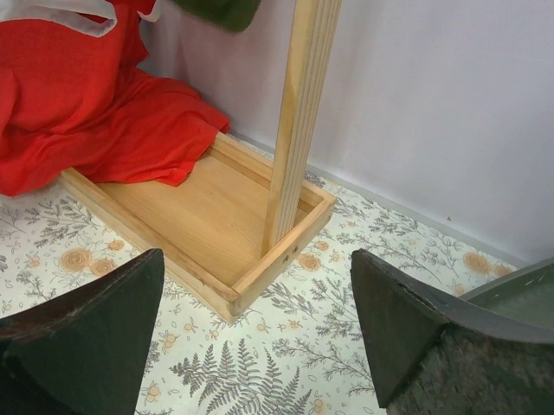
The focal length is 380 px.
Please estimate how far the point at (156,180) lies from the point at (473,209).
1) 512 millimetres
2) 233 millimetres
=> 1
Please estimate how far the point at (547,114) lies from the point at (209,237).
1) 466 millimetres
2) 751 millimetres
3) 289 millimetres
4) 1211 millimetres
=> 1
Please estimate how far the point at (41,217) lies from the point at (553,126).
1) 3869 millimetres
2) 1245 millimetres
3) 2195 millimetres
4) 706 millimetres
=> 4
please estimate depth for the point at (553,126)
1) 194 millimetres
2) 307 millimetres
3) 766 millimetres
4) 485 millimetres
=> 4
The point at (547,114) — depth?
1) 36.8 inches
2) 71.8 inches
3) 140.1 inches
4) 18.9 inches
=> 4
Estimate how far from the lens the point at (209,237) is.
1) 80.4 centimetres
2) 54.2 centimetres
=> 2
